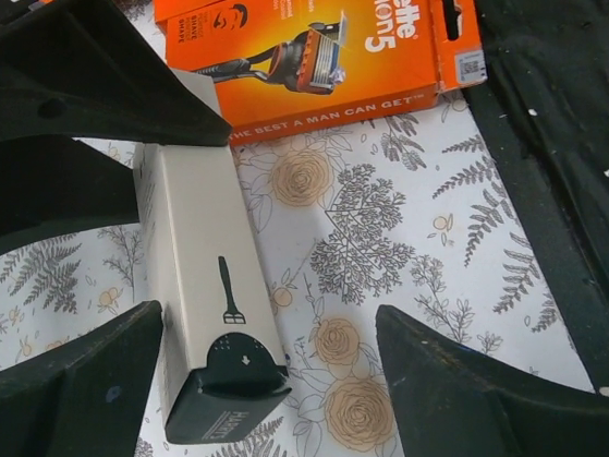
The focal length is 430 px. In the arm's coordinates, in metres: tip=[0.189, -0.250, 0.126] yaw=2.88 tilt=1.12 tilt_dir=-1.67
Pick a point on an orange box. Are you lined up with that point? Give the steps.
Orange box: pixel (296, 63)
Where the gripper would land if lowered vertically: (268, 313)
Gap right in the image ≈ -0.013 m, after correcting for the viewing angle (in raw pixels, the point is right of the landing spot)
Gap up in the image ≈ 0.164 m
Image right, in the arm's axes = (cos(yaw), sin(yaw)) = (cos(2.88), sin(2.88)) = (-0.966, 0.259)
Image up, in the arm's axes = (-sin(yaw), cos(yaw)) = (-0.259, -0.966)
Move = gap right × image right + gap up × image up = -0.013 × (-0.966, 0.259) + 0.164 × (-0.259, -0.966) = (-0.030, -0.162) m
Goal = tip + move = (0.189, -0.250) + (-0.030, -0.162) = (0.159, -0.412) m
Distance to move = √((-0.030)² + (-0.162)²) = 0.165 m
Lined up (within 0.02 m)? 0.165 ≥ 0.02, so no
